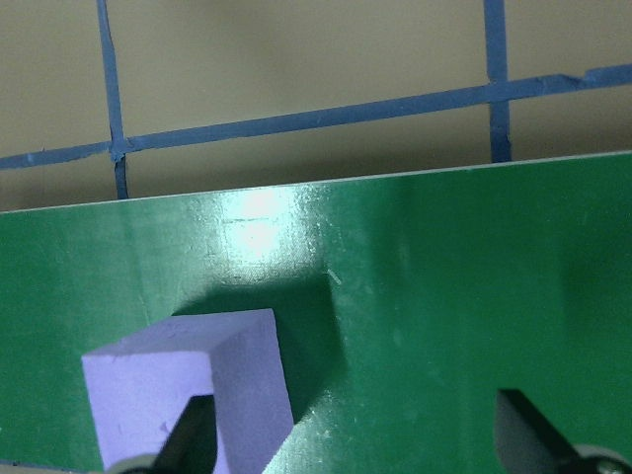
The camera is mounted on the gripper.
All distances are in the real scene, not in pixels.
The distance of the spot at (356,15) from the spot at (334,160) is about 0.08 metres.
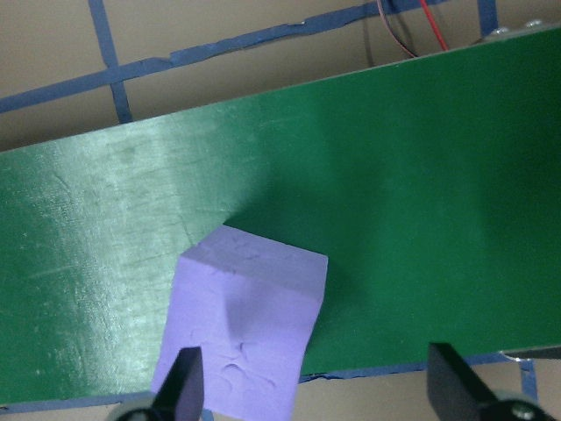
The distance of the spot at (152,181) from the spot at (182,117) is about 0.04 metres.
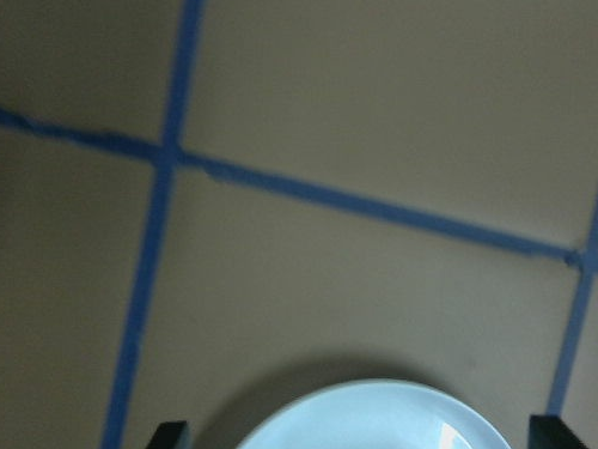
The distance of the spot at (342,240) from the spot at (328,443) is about 0.11 metres.
